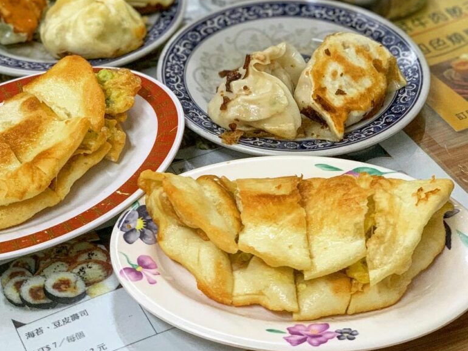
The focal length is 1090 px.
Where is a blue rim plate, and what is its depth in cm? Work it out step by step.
Pixel: (298, 28)
Opposite edges: (161, 54), (429, 79)
Apparent size = sqrt((429 - 161)**2 + (79 - 54)**2) = 269 px
Real size ~ 18.4 cm
Distance = focal length * real size / apparent size = 1090 * 18.4 / 269 = 74.6 cm
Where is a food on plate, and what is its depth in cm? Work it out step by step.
Pixel: (301, 236)
Opposite edges: (158, 232), (442, 244)
Apparent size = sqrt((442 - 158)**2 + (244 - 232)**2) = 284 px
Real size ~ 14.9 cm
Distance = focal length * real size / apparent size = 1090 * 14.9 / 284 = 57.2 cm
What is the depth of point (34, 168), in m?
0.604
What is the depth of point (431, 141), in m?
0.686
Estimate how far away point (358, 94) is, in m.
0.678
